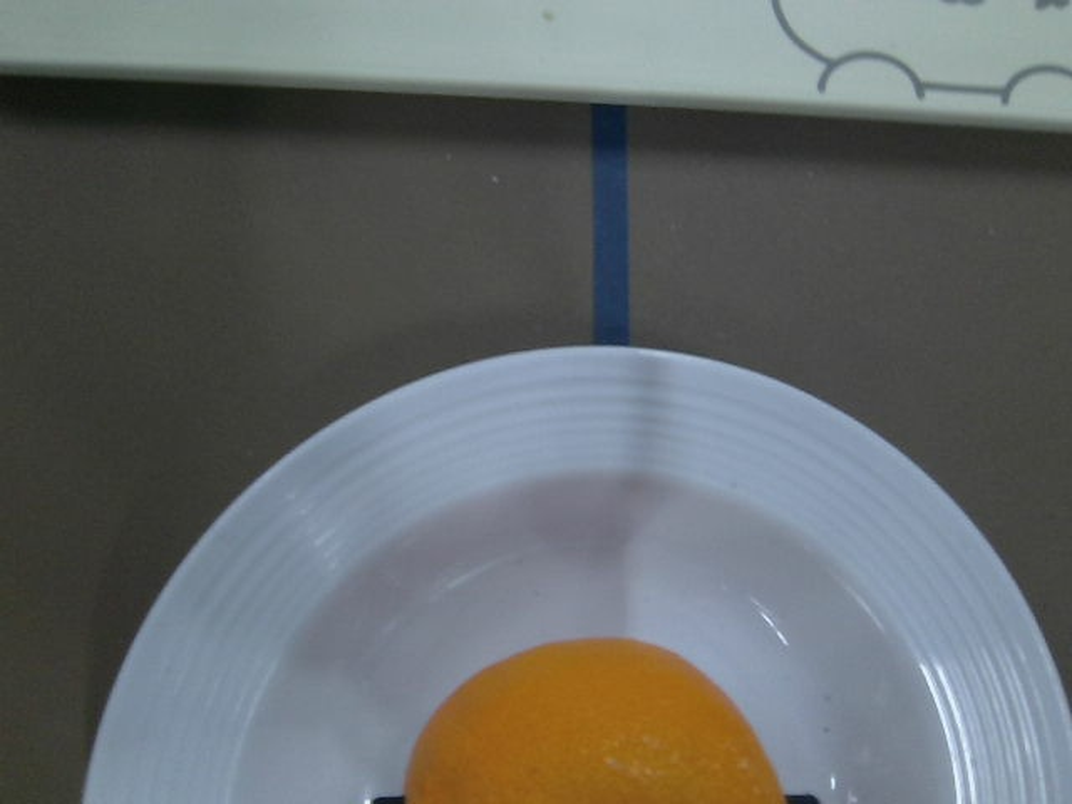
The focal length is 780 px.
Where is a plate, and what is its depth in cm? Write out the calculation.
Position in the image: (511, 503)
Edge pixels: (175, 575), (1007, 575)
Apparent size = 1007 - 175 = 832 px
True size ≈ 19.3 cm
Depth = focal length · true size / apparent size = 780 · 19.3 / 832 = 18.1 cm
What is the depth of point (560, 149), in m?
0.217
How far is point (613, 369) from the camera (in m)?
0.182
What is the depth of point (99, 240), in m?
0.208
